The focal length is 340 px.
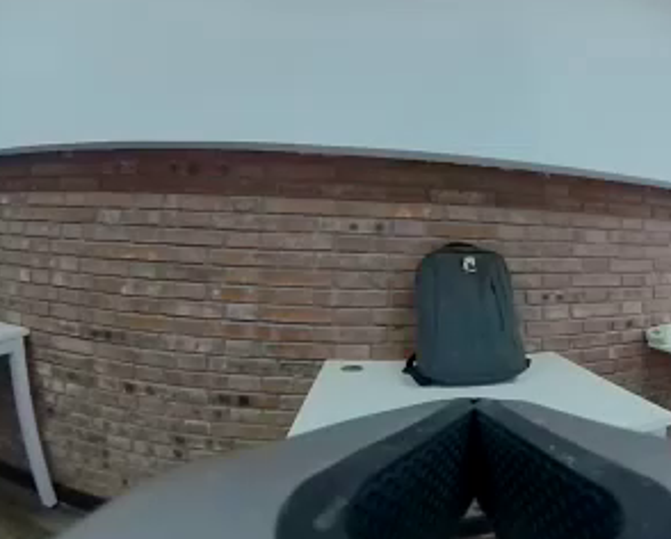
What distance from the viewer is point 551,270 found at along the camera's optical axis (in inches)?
41.18

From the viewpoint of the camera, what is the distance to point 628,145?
84.5 centimetres

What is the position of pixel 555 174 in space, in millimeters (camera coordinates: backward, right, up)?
(-1031, 780, 346)

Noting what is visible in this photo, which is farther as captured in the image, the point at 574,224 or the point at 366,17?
the point at 574,224

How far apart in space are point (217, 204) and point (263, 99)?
0.380 m

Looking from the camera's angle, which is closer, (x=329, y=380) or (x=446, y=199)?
(x=329, y=380)

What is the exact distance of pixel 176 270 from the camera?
122.1 cm

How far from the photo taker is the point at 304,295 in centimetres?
116.3

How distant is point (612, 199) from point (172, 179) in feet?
5.365

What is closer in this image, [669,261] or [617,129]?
[617,129]

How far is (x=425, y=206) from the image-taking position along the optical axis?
1.103 metres

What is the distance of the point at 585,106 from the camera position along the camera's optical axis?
33.86 inches

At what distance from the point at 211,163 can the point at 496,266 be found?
1011 millimetres

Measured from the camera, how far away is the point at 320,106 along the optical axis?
990 millimetres

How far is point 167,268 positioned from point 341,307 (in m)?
0.613

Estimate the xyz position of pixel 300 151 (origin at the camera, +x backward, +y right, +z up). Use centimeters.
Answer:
(-108.4, -12.3, 36.5)

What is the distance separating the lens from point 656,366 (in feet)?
3.224

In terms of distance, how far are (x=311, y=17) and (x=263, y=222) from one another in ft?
2.241

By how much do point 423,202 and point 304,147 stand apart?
1.373 feet

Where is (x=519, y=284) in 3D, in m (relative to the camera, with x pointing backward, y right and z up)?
(-1.064, 0.622, -0.062)

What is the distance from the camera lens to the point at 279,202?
116.8cm
